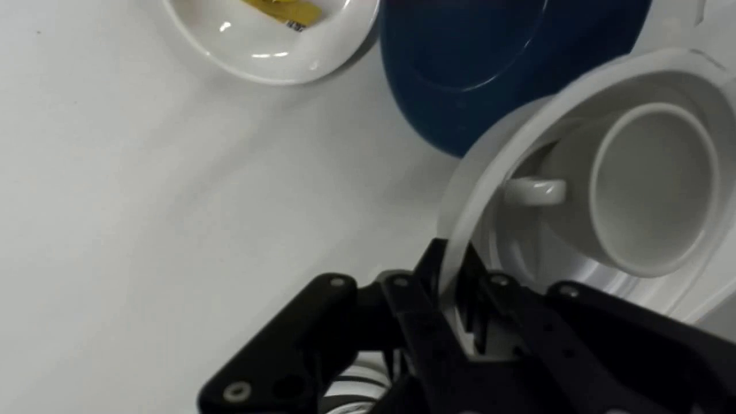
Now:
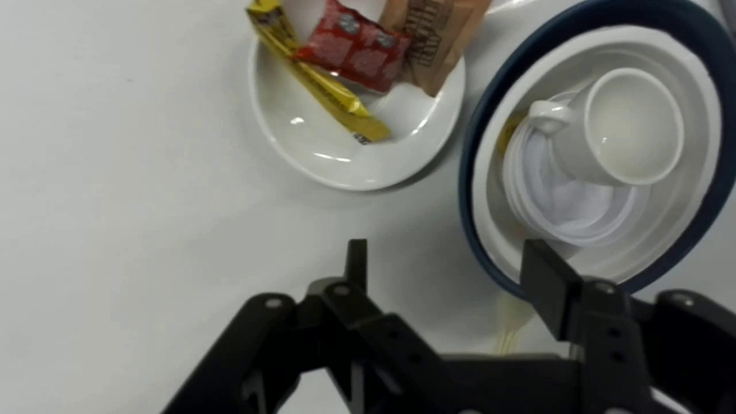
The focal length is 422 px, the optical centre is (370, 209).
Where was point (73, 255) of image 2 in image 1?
[65, 216]
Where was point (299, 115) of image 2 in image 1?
[224, 18]
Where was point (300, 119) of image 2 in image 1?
[227, 24]
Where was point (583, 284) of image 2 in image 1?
on the gripper
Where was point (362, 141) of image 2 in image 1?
[297, 28]
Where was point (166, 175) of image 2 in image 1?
[117, 117]
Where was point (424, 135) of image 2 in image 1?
[356, 4]
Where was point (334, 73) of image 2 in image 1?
out of view
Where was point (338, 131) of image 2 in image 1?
[270, 25]
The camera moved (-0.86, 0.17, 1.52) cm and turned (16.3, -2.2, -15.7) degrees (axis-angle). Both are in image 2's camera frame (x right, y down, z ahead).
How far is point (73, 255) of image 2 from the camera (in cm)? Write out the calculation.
In image 1: (65, 216)
Lens distortion: small
Without the rotation = (65, 216) rotated by (-16.3, 2.2, 15.7) degrees = (77, 254)
Shift in x = 77 - 73 = 4 px, too small to triangulate
Depth by eye ~ 25.6 cm
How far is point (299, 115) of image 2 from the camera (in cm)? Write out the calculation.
In image 1: (224, 18)
Lens distortion: small
Without the rotation = (224, 18) rotated by (-16.3, 2.2, 15.7) degrees = (290, 123)
Shift in x = 290 - 299 = -9 px, too small to triangulate
Depth by eye ~ 24.4 cm
